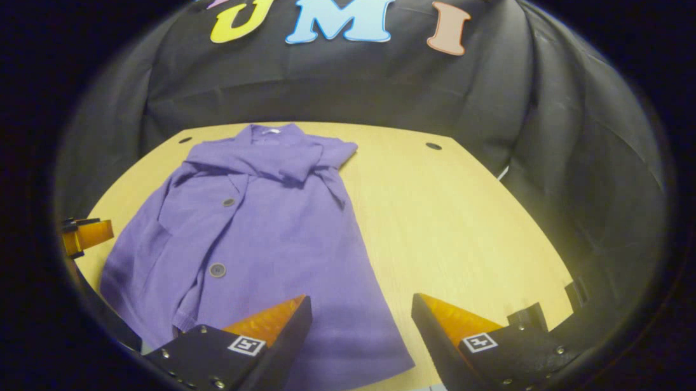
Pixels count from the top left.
The surface at x=459, y=84 or the garment at x=260, y=226: which one is farther away from the camera?
the surface at x=459, y=84
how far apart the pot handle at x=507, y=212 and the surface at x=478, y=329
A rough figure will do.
I can't tell, because I don't see any pot handle.
